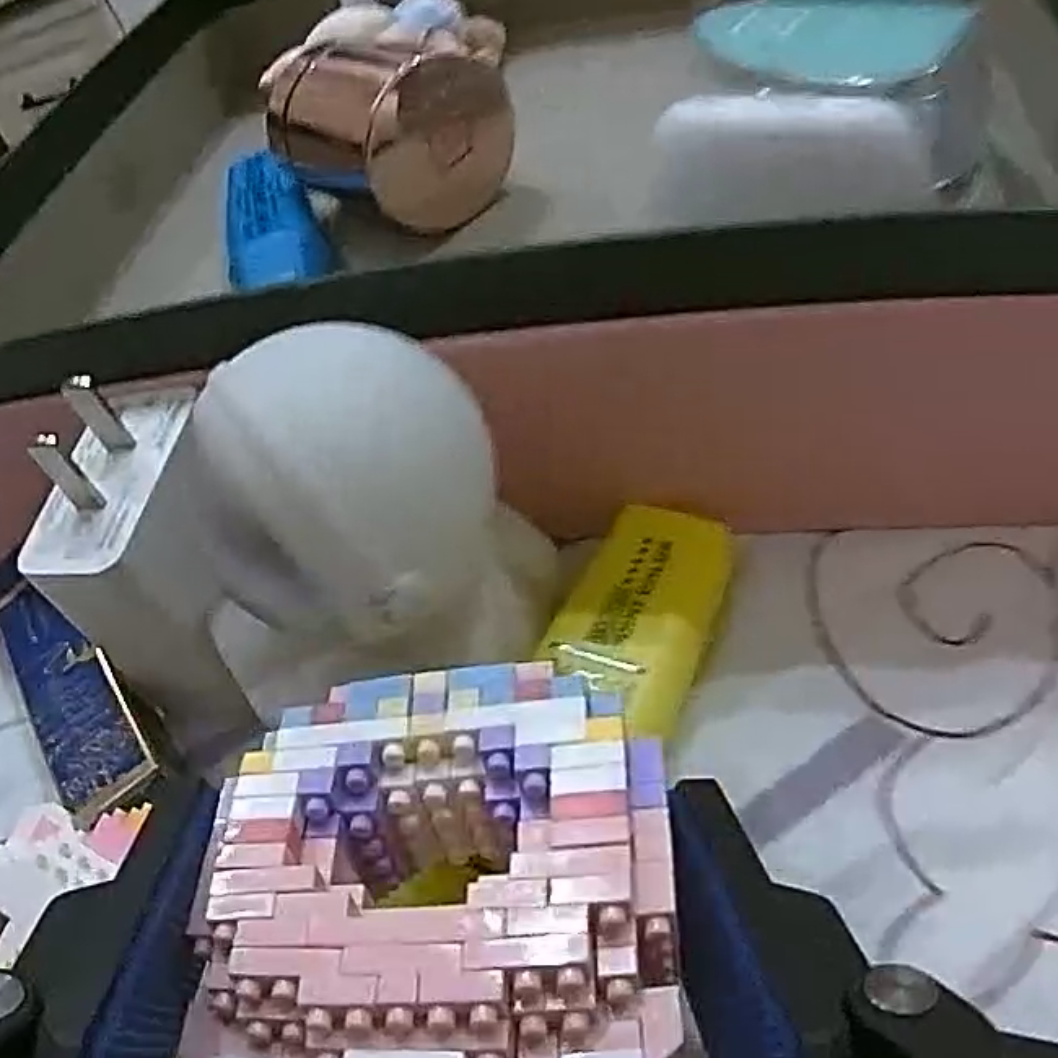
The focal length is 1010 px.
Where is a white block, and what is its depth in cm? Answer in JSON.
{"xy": [790, 155], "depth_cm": 13.4}
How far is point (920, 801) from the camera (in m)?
0.124
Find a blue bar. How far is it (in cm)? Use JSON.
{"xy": [269, 220], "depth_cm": 25.0}
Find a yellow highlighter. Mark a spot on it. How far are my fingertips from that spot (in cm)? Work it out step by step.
Where the fingertips would meet: pixel (442, 830), depth ~ 12.9 cm
Yellow highlighter: pixel (643, 603), depth ~ 14.9 cm
Ahead = object depth - fingertip depth = 14.9 - 12.9 = 2.0 cm
Right of the fingertips ~ 3.0 cm
Down from the fingertips ~ -2.9 cm
Total distance = sqrt(ahead**2 + right**2 + down**2) = sqrt(2.0**2 + 3.0**2 + (-2.9)**2) = 4.6 cm
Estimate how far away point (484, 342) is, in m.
0.143
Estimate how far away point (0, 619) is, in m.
0.194
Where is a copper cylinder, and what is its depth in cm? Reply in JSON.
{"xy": [399, 122], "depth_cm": 21.9}
